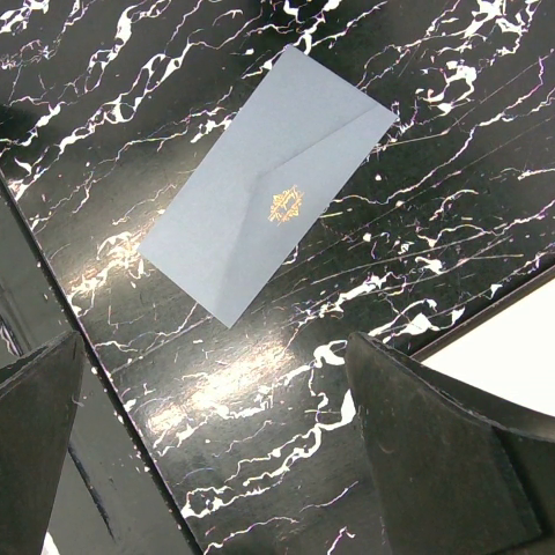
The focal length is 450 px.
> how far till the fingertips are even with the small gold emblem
approx. 21.0 cm
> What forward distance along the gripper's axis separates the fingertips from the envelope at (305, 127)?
approx. 25.7 cm
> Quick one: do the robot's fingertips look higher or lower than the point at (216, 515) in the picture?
higher
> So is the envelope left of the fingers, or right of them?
right
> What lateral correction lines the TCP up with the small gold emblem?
5.8 cm to the right
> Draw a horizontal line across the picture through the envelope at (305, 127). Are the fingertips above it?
no
